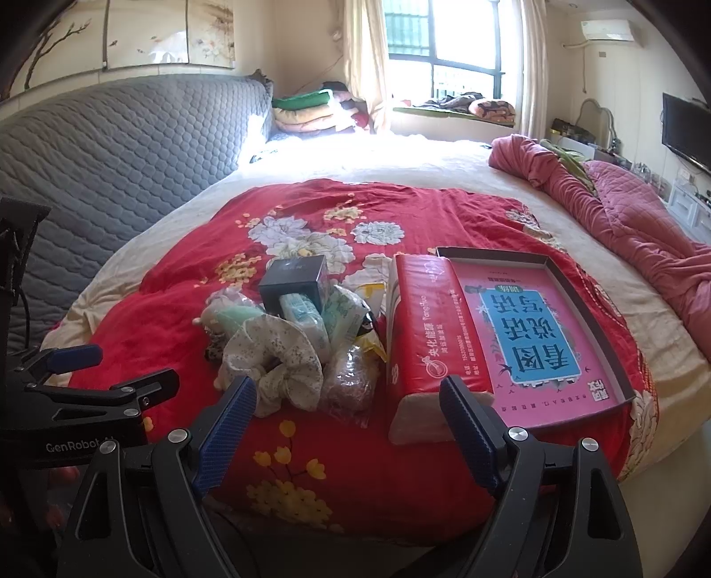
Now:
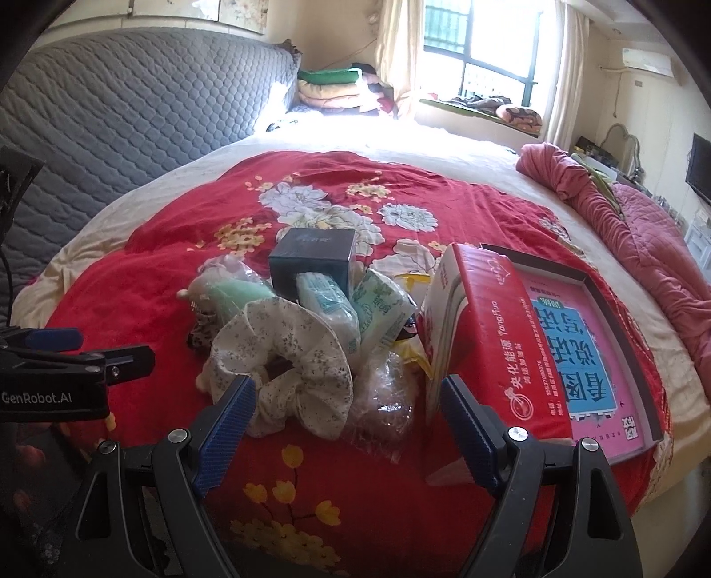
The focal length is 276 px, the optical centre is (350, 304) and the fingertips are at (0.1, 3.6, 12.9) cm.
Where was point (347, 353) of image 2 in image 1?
[317, 347]
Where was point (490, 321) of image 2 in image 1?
[417, 311]
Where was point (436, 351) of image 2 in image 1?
[388, 340]
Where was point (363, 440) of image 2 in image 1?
[334, 409]
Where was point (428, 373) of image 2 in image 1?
[383, 357]
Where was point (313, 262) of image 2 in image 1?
[292, 285]
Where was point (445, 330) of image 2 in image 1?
[390, 323]
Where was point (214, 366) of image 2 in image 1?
[226, 366]
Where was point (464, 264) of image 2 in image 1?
[403, 270]
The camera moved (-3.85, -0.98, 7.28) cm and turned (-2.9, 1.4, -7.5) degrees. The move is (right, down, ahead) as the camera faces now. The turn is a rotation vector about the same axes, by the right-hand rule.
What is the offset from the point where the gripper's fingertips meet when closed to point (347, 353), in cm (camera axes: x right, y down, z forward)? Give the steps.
Match in image 1: (317, 347)
Lens distortion: small
With the camera's turn undone = (317, 347) rotated by (2.9, -1.4, 7.5) degrees = (306, 328)
Disparity in x = 306 - 347 = -41 px
Pixels from centre = 306 - 350 = -44 px
Depth = (focal length × move right - pixels from centre × move ahead) / disparity = (276 × (-3.85) - (-44) × 7.28) / (-41) = (-1062.6 - (-320.32)) / (-41) = -742.28 / (-41) = 18.1 cm
Right of the camera = (x - centre x) × depth / focal length = (347 - 350) × 18.1 / 276 = -0.2 cm
Down from the camera = (y - centre y) × depth / focal length = (353 - 304) × 18.1 / 276 = 3.2 cm
From the fingertips = (right, down, depth) - fingertips = (-0.2, 3.2, 18.1) - (0.1, 3.6, 12.9) = (-0.3, -0.4, 5.2) cm
Between the fingers? no
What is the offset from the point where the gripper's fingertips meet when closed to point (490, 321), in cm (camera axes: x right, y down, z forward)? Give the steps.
Match in image 1: (417, 311)
Lens distortion: too large to triangulate
Estimated depth ≈ 16.1 cm
Right of the camera ≈ 9.1 cm
Down from the camera ≈ 1.1 cm
From the fingertips = (right, down, depth) - fingertips = (9.1, 1.1, 16.1) - (0.1, 3.6, 12.9) = (9.0, -2.5, 3.2) cm
Between the fingers? no
